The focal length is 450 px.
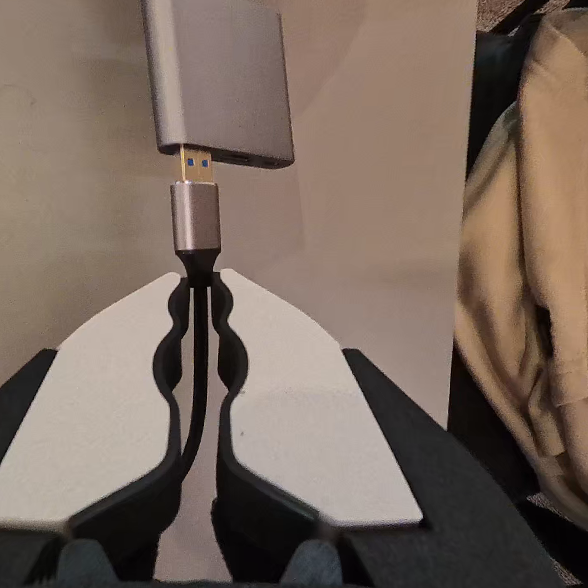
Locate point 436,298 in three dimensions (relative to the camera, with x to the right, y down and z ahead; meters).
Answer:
(0.070, 0.003, 0.254)

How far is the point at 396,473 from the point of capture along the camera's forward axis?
0.07 meters

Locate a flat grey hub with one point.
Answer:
[217, 65]

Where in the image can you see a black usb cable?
(196, 354)

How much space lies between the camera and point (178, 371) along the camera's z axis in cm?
10.3

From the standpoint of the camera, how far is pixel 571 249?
35.9 centimetres

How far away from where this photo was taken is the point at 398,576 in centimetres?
5.9

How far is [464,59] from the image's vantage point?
0.879 ft

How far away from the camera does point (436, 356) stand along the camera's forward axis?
25.2cm

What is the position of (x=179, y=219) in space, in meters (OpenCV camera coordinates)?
(-0.036, -0.023, 0.135)

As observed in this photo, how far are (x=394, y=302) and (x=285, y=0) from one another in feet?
0.55

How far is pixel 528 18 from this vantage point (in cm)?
43.3

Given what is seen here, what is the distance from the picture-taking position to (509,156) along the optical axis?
0.39 m
